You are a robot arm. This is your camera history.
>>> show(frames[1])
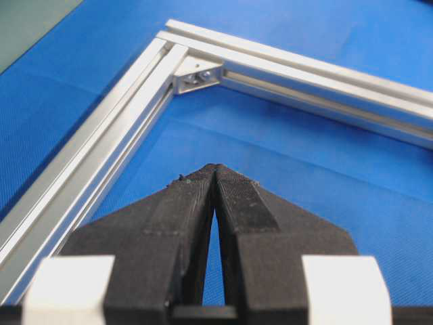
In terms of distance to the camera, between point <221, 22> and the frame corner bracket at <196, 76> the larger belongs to point <221, 22>.
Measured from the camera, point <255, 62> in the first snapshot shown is 32.5cm away.
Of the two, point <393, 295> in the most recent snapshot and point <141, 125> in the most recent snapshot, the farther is point <141, 125> in the most recent snapshot.
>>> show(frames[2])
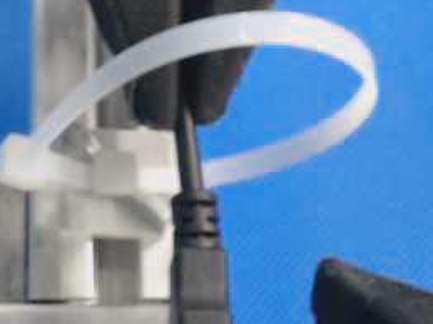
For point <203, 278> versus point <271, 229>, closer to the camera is point <203, 278>.
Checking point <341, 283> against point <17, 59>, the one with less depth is point <341, 283>.
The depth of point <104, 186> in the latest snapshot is 17.8cm.
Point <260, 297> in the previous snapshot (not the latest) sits 6.3cm from the camera.
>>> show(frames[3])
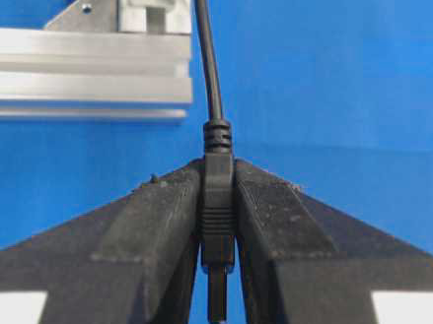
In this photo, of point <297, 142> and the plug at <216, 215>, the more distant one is point <297, 142>.
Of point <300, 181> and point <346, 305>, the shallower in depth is point <346, 305>.
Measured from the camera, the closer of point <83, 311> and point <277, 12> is point <83, 311>.
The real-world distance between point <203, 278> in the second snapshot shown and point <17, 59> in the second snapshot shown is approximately 9.8cm.
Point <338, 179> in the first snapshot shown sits 29.2cm from the camera.
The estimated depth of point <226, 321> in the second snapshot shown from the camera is 14.3cm.
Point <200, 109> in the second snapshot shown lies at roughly 16.0cm from the camera.
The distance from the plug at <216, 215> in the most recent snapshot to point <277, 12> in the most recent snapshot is 18.0cm.
